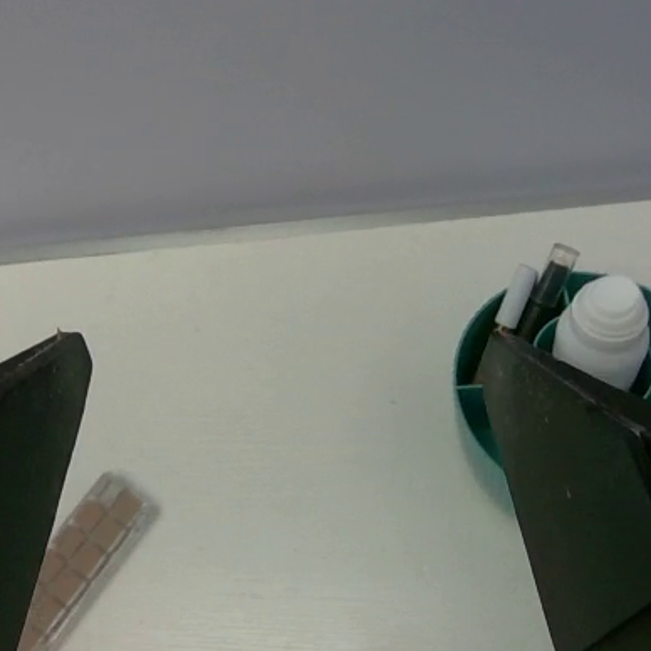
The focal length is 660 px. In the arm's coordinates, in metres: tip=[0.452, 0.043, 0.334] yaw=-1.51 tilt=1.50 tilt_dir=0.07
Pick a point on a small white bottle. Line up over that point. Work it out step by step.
Small white bottle: at (604, 329)
Going straight down, the gripper lands at: (402, 600)
Error right in the picture ≈ 0.116 m
Error up in the picture ≈ 0.084 m
Picture right, in the arm's axes = (cos(yaw), sin(yaw)) = (cos(-1.51), sin(-1.51)) = (0.061, -0.998)
Picture up, in the arm's axes = (-sin(yaw), cos(yaw)) = (0.998, 0.061)
Move = error right × picture right + error up × picture up = 0.116 × (0.061, -0.998) + 0.084 × (0.998, 0.061) = (0.091, -0.111) m
Target = tip + move = (0.452, 0.043) + (0.091, -0.111) = (0.543, -0.068) m
Length of the move = √(0.091² + (-0.111)²) = 0.144 m
Already lined up (within 0.02 m)? 0.144 ≥ 0.02, so no
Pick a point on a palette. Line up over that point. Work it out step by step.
Palette: at (88, 561)
Going straight down, the gripper lands at: (402, 600)
Error right in the picture ≈ -0.216 m
Error up in the picture ≈ 0.030 m
Picture right, in the arm's axes = (cos(yaw), sin(yaw)) = (cos(-1.51), sin(-1.51)) = (0.061, -0.998)
Picture up, in the arm's axes = (-sin(yaw), cos(yaw)) = (0.998, 0.061)
Move = error right × picture right + error up × picture up = -0.216 × (0.061, -0.998) + 0.030 × (0.998, 0.061) = (0.017, 0.217) m
Target = tip + move = (0.452, 0.043) + (0.017, 0.217) = (0.469, 0.260) m
Length of the move = √(0.017² + 0.217²) = 0.218 m
Already lined up (within 0.02 m)? 0.218 ≥ 0.02, so no
